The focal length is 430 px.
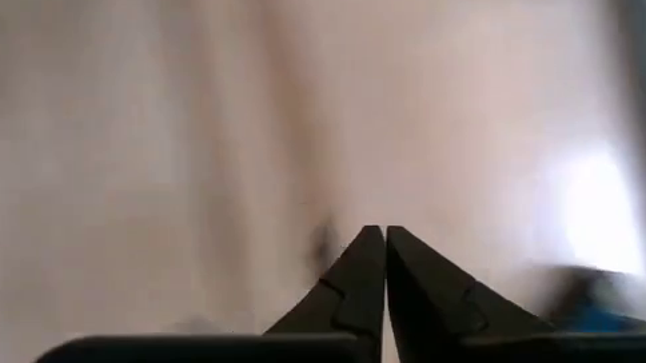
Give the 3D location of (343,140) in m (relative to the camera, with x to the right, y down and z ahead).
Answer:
(0.015, -0.028, 0.297)

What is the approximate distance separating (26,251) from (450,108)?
0.286m

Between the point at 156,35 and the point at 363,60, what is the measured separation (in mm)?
136

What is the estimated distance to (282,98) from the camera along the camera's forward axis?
284 millimetres

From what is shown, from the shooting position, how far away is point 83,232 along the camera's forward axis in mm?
245

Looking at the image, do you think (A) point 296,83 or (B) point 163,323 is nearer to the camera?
(B) point 163,323

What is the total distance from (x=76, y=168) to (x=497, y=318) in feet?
0.809

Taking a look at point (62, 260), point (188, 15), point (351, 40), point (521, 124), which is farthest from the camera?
point (521, 124)

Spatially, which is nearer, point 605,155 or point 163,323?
point 163,323

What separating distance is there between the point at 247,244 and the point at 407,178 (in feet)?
0.401

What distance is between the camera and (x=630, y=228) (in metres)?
0.381

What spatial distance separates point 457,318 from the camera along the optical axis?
0.200 feet

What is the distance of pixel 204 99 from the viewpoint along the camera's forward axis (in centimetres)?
26.9

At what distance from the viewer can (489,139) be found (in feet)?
1.103

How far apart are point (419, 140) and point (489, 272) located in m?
0.117

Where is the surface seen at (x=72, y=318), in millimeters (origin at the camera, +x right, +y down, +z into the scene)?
(-134, 74, 241)

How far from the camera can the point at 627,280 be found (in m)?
0.377

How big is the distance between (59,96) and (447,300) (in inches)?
9.90

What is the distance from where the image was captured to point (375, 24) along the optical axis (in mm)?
309

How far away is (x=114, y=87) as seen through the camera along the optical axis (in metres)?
0.253

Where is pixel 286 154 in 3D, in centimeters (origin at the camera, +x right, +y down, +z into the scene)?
(-2.3, -1.8, 28.4)

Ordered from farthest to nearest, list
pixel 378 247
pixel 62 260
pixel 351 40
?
pixel 351 40, pixel 62 260, pixel 378 247

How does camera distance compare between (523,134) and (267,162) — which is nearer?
(267,162)
